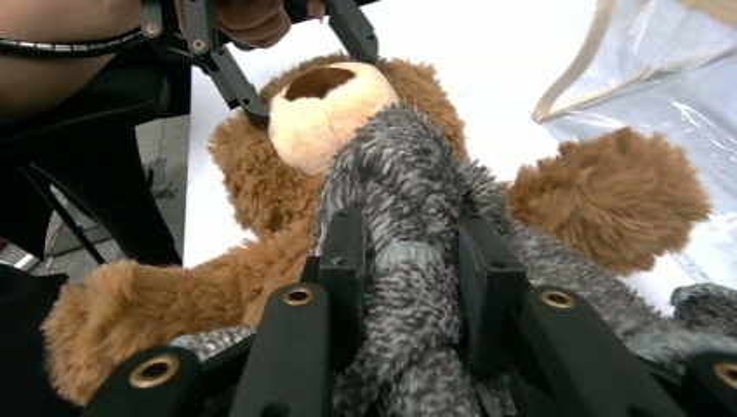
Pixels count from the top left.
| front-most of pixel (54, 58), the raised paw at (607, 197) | The raised paw at (607, 197). |
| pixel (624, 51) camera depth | 13.5 inches. |
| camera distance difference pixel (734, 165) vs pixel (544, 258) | 5.8 inches. |
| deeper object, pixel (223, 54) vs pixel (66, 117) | Pixel (66, 117). |
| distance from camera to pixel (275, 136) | 6.6 inches. |
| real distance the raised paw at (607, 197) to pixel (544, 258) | 2.4 inches. |
